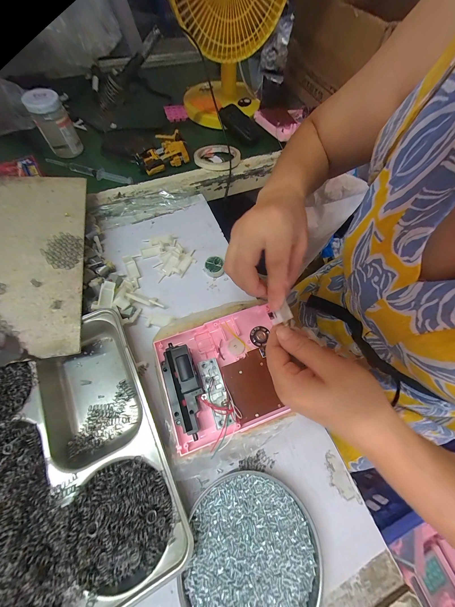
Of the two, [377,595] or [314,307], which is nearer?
[377,595]

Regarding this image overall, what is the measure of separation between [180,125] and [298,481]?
0.756 m

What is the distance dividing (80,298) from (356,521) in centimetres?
42.2

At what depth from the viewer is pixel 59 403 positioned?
0.280 meters

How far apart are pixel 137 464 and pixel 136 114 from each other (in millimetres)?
730

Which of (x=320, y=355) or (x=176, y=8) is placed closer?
(x=320, y=355)

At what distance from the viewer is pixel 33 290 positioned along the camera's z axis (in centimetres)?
29.2

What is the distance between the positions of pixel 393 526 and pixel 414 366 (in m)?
0.468

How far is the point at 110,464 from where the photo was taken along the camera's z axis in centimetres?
23.3

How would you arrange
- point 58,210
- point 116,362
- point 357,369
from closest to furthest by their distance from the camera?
point 357,369 → point 116,362 → point 58,210

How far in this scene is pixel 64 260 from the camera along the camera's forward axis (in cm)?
31.4

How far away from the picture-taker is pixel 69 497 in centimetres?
21.6

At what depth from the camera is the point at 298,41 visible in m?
0.567

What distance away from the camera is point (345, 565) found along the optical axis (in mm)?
235

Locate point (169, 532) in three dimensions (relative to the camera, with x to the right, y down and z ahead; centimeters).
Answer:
(-5.4, 21.4, 21.0)

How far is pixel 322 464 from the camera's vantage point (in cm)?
27.1

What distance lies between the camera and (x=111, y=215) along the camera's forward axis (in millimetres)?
422

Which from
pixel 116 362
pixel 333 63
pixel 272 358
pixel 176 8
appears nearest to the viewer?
pixel 272 358

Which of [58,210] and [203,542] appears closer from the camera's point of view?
[203,542]

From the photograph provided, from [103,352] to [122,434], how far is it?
11.0 centimetres

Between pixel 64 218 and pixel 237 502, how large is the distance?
44.1 centimetres

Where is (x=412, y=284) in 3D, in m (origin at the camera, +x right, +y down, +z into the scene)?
(0.165, -0.017, 0.201)

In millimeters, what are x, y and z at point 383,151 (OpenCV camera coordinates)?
(161, -156, 232)
